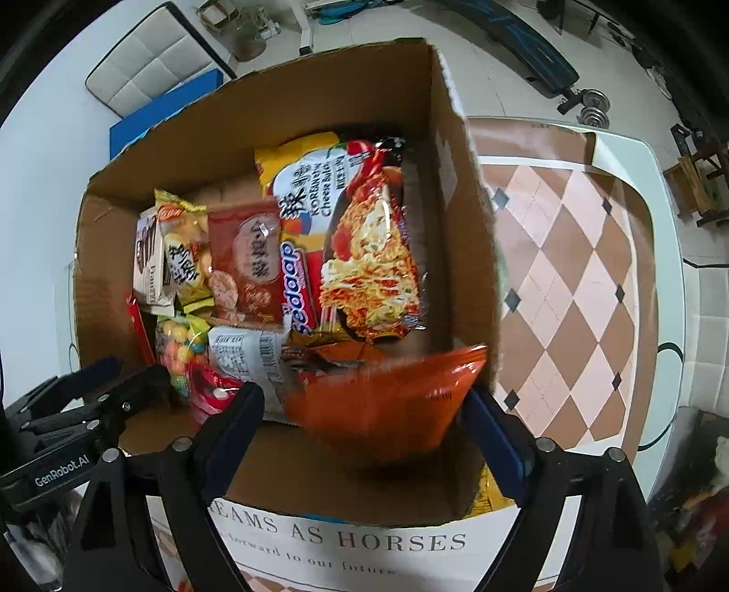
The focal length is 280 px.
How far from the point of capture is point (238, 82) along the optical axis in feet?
0.40

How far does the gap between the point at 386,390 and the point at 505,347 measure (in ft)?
0.45

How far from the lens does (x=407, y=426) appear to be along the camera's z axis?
0.11m

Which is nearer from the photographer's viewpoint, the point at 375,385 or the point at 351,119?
the point at 375,385

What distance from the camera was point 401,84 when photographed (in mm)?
139

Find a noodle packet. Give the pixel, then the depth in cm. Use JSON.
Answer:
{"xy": [365, 255], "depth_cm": 17.7}

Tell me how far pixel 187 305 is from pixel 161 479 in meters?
0.21

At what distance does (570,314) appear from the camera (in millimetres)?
192

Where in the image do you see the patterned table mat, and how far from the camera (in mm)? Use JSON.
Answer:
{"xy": [569, 273], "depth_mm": 190}

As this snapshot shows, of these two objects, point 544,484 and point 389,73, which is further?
point 389,73

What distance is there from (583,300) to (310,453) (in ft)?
0.82

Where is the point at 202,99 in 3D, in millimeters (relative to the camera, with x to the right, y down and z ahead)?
(-107, -137, 125)

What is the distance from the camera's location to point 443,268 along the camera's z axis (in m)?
0.20

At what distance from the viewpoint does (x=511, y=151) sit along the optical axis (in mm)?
194

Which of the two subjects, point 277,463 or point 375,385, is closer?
point 375,385

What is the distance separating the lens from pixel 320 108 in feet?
0.53

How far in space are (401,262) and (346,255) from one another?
0.116ft

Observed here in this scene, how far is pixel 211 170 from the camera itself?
21.4cm

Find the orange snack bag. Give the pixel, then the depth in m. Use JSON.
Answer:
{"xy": [387, 396], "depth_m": 0.109}

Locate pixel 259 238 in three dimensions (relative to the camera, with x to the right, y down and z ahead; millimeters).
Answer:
(-70, -45, 173)
